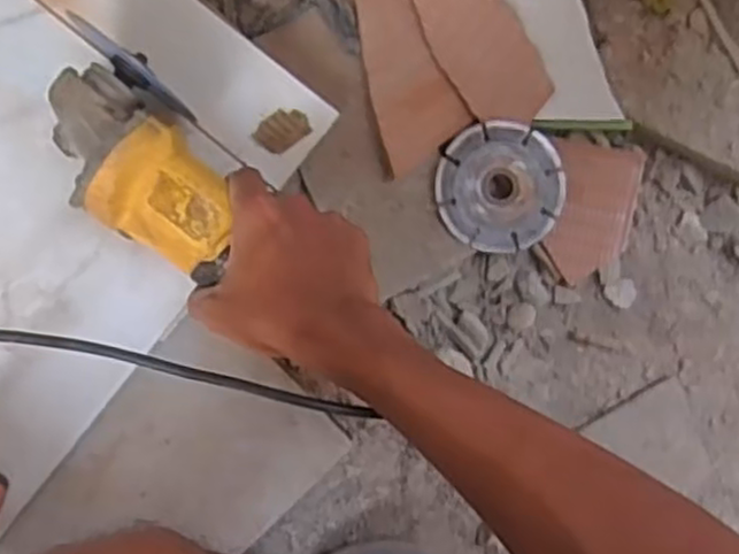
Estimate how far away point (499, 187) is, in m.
0.62
